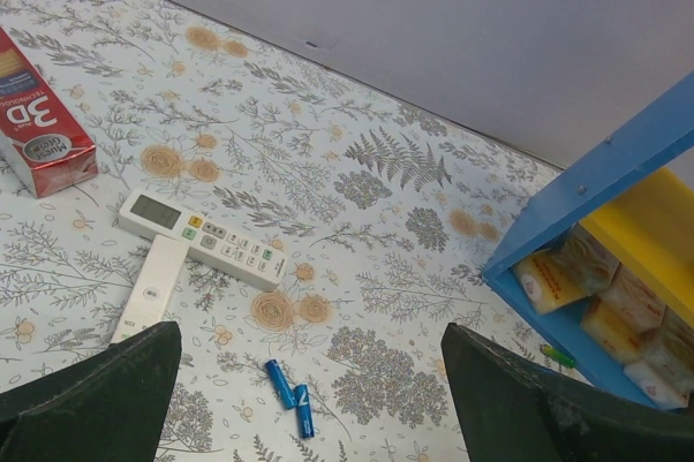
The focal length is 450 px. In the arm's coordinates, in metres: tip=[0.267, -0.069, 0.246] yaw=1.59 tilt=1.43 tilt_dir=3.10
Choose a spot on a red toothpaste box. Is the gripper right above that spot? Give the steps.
Red toothpaste box: pixel (34, 131)
Where the gripper would land: (189, 451)
Error right in the picture ≈ -0.165 m
Error up in the picture ≈ 0.222 m
Picture right, in the arm's axes = (cos(yaw), sin(yaw)) = (cos(1.59), sin(1.59)) = (-0.019, 1.000)
Picture up, in the arm's axes = (-sin(yaw), cos(yaw)) = (-1.000, -0.019)
Move = error right · picture right + error up · picture up = -0.165 · (-0.019, 1.000) + 0.222 · (-1.000, -0.019) = (-0.219, -0.169) m
Target = tip + move = (0.267, -0.069) + (-0.219, -0.169) = (0.048, -0.238) m
Length of the move = √((-0.219)² + (-0.169)²) = 0.277 m
Lined up (within 0.02 m)? 0.277 ≥ 0.02, so no
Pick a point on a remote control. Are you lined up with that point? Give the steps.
Remote control: pixel (218, 244)
Where the gripper would land: (189, 451)
Error right in the picture ≈ -0.005 m, ignoring height (the point only appears right of the landing spot because of the viewpoint)
Error up in the picture ≈ 0.168 m
Picture right, in the arm's axes = (cos(yaw), sin(yaw)) = (cos(1.59), sin(1.59)) = (-0.019, 1.000)
Picture up, in the arm's axes = (-sin(yaw), cos(yaw)) = (-1.000, -0.019)
Move = error right · picture right + error up · picture up = -0.005 · (-0.019, 1.000) + 0.168 · (-1.000, -0.019) = (-0.168, -0.008) m
Target = tip + move = (0.267, -0.069) + (-0.168, -0.008) = (0.099, -0.077) m
Length of the move = √((-0.168)² + (-0.008)²) = 0.168 m
Lined up (within 0.02 m)? 0.168 ≥ 0.02, so no
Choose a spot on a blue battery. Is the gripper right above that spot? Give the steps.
Blue battery: pixel (277, 377)
Where the gripper would land: (189, 451)
Error right in the picture ≈ 0.060 m
Error up in the picture ≈ 0.062 m
Picture right, in the arm's axes = (cos(yaw), sin(yaw)) = (cos(1.59), sin(1.59)) = (-0.019, 1.000)
Picture up, in the arm's axes = (-sin(yaw), cos(yaw)) = (-1.000, -0.019)
Move = error right · picture right + error up · picture up = 0.060 · (-0.019, 1.000) + 0.062 · (-1.000, -0.019) = (-0.063, 0.059) m
Target = tip + move = (0.267, -0.069) + (-0.063, 0.059) = (0.204, -0.010) m
Length of the move = √((-0.063)² + 0.059²) = 0.086 m
Lined up (within 0.02 m)? 0.086 ≥ 0.02, so no
